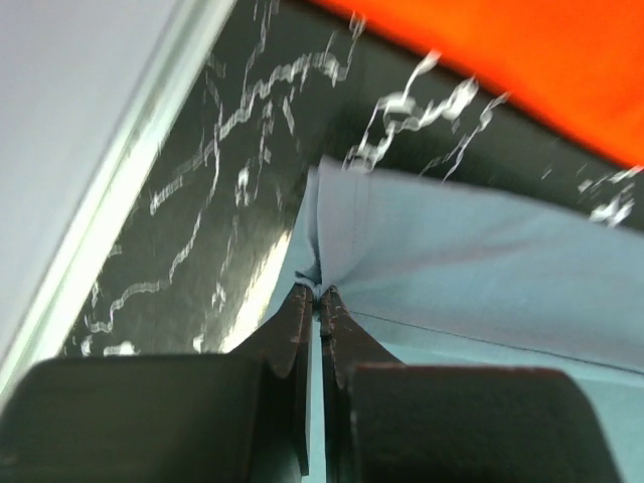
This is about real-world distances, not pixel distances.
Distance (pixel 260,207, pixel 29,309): 6.3 in.
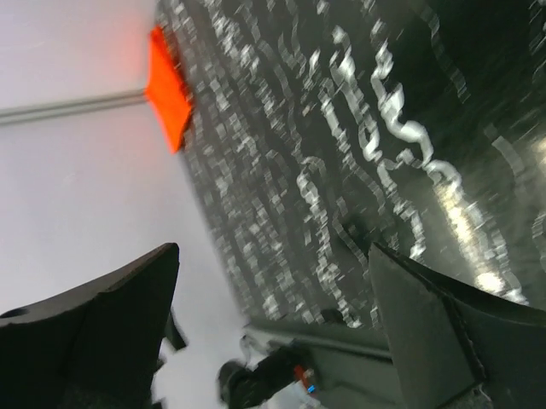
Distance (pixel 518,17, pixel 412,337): 7.3 in.
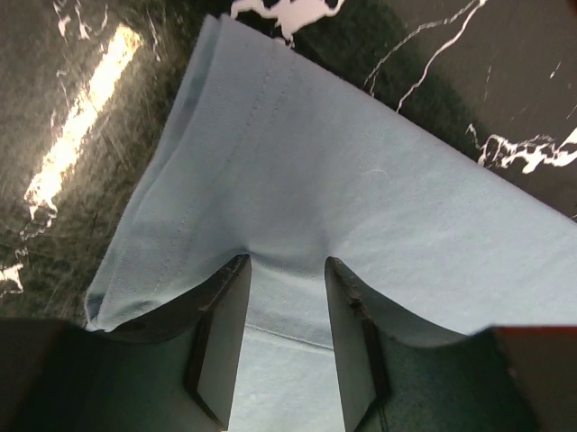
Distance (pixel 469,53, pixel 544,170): 3.0 in.
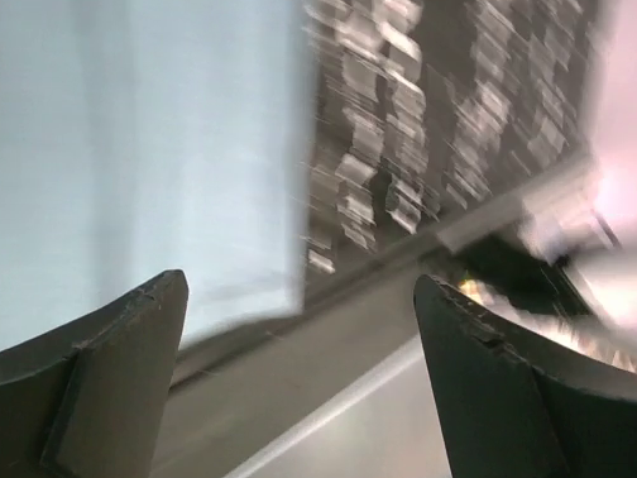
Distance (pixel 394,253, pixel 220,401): 8.5 in.
